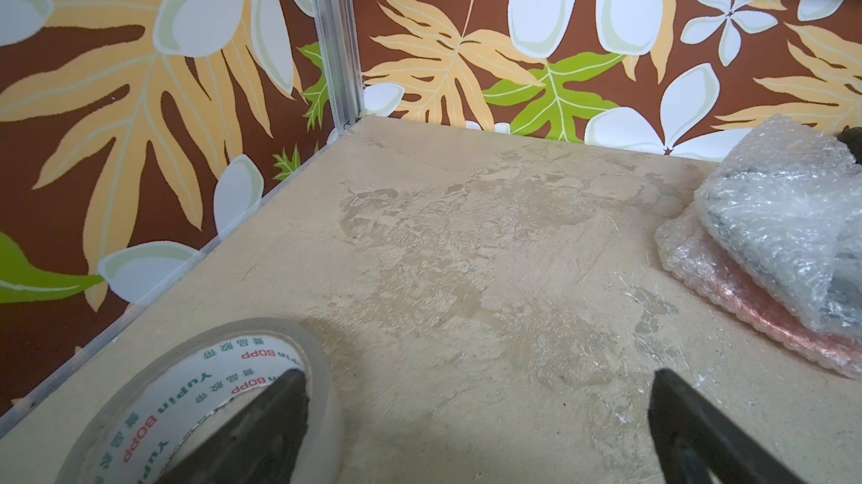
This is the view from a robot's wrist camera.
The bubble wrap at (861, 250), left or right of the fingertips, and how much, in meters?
Right 0.248 meters
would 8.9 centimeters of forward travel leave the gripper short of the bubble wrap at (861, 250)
Yes
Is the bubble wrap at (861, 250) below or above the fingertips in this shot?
Above
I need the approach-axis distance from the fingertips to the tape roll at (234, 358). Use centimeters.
About 6.6 centimeters
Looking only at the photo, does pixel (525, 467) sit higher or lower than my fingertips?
Lower
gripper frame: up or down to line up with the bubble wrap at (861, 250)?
Down
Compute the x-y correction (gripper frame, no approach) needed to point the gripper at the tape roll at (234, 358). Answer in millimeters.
Left 131 millimeters, down 70 millimeters
